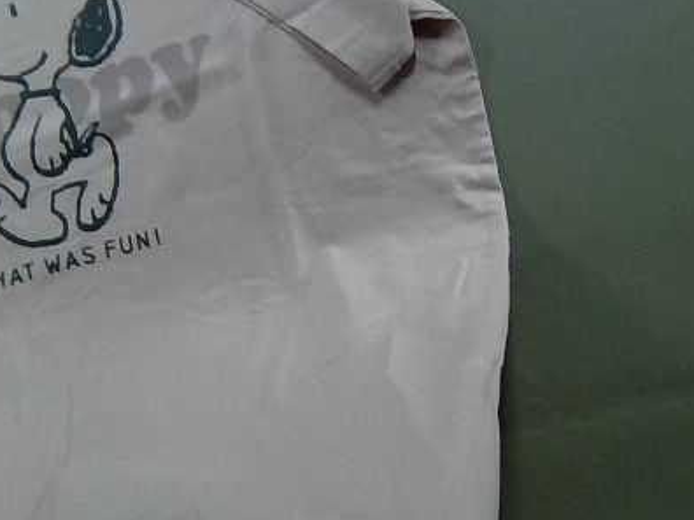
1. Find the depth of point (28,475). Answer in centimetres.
43.7
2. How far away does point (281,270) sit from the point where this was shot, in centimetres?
43.4
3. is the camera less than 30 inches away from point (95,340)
Yes
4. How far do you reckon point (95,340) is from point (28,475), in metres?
0.076
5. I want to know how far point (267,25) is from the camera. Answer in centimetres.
45.5
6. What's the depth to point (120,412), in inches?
17.1
